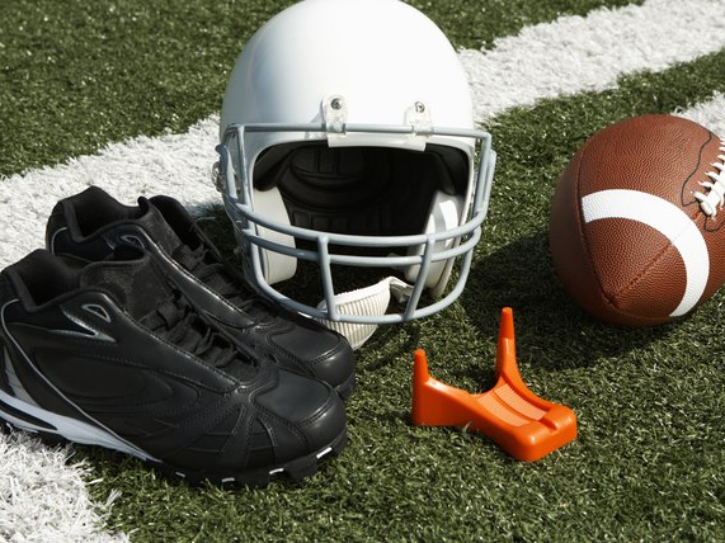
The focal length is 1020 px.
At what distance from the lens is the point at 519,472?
2.01 meters

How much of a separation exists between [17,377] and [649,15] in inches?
119

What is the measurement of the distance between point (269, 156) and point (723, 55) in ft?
7.11

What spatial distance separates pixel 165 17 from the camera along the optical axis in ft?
12.9

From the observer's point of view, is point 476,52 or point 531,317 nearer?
point 531,317

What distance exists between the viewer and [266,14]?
3.91m

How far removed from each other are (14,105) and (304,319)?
165 cm

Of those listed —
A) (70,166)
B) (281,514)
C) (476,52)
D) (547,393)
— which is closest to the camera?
(281,514)

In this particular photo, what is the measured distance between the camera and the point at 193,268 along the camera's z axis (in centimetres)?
222

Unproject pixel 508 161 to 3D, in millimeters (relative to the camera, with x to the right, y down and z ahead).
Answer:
(452, -340, 3145)

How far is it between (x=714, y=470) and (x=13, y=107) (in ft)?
8.14

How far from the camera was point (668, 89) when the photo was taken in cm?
352

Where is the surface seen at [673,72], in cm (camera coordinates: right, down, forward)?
(112, -71, 365)

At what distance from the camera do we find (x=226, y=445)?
1.94m

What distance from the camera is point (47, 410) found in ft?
6.62

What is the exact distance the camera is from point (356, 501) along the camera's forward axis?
194 centimetres

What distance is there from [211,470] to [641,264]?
1.03 m

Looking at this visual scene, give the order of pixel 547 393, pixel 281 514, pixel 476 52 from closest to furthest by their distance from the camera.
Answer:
1. pixel 281 514
2. pixel 547 393
3. pixel 476 52

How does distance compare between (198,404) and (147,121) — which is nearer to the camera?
(198,404)

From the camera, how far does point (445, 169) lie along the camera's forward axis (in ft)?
7.83

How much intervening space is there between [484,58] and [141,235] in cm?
196

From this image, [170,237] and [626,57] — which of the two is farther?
[626,57]

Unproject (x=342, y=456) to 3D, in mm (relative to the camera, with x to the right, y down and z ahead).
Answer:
(-41, 373, 2051)
